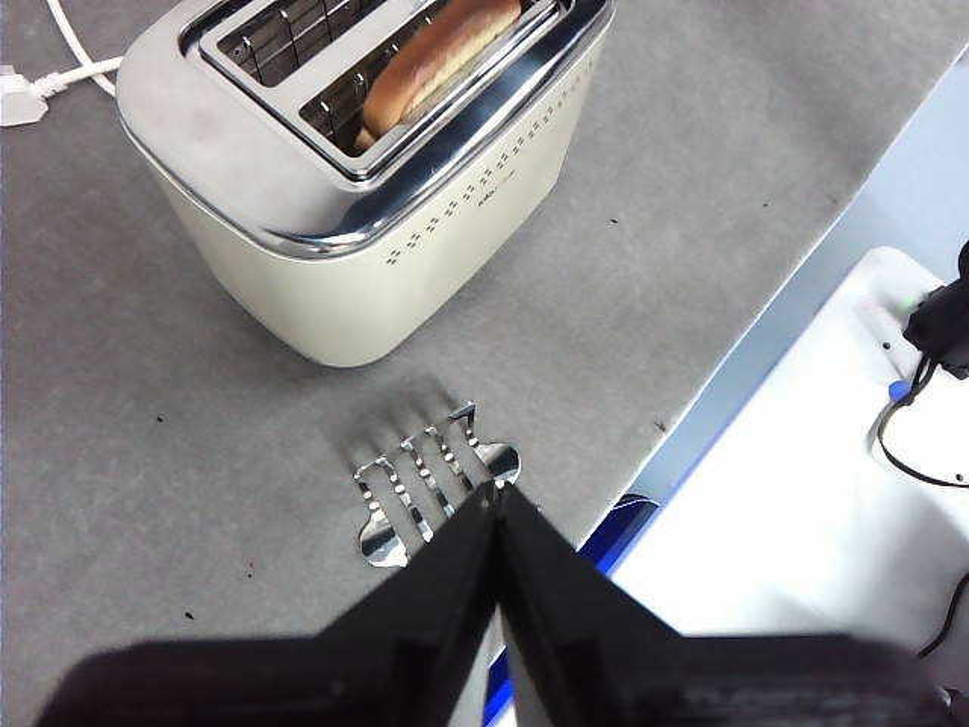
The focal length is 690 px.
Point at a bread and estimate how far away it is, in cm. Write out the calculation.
Pixel: (465, 26)
Edges: (409, 40), (444, 80)
Size in the image = √((444 - 409)² + (80 - 40)²) = 53 px
Real size ≈ 2.3 cm
Depth = focal length × real size / size in the image = 690 × 2.3 / 53 = 29.9 cm
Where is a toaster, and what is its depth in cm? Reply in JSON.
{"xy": [341, 243], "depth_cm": 29.8}
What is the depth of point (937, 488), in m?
0.517
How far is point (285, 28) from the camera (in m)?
0.355
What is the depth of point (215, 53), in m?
0.318
